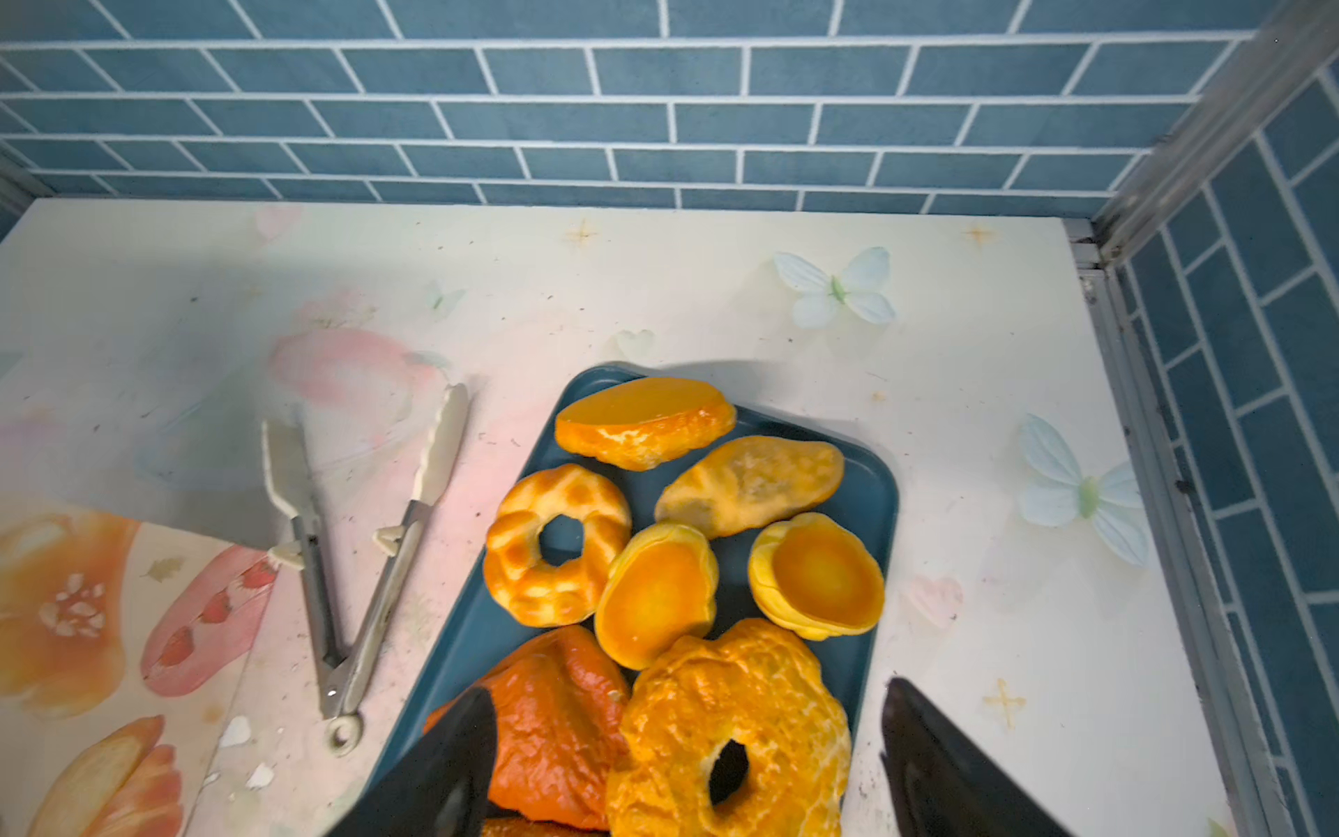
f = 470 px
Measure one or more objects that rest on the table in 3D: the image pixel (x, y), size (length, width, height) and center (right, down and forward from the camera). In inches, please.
1. metal tongs: [343, 674], [8.8, 6.2, 1.0], [-8.8, 3.9, 13.6] in

